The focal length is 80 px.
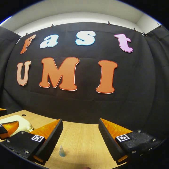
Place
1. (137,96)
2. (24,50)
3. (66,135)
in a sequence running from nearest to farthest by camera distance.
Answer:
(66,135), (137,96), (24,50)

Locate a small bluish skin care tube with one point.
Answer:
(62, 151)

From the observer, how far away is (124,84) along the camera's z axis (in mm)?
597

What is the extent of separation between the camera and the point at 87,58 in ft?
1.99

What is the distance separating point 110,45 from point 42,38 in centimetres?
80.9

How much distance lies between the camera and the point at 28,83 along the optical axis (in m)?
0.62

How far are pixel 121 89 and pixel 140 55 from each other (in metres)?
0.50

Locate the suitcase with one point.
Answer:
(22, 122)

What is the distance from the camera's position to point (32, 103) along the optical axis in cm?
63.8

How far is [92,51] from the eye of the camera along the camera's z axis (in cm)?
60.9

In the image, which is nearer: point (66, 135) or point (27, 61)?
point (66, 135)

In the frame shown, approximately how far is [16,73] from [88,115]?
0.99m

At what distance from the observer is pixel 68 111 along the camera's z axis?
63.6 cm

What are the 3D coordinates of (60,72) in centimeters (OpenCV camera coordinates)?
(-20.3, -11.5, 60.5)

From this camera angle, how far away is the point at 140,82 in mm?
587

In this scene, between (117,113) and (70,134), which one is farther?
(117,113)

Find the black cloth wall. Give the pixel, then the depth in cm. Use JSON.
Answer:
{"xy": [81, 105], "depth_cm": 62.2}

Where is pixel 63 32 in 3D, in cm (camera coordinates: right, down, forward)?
(-23.3, -67.4, 64.5)

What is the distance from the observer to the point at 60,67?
0.61 metres

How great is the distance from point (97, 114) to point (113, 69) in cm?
46.5
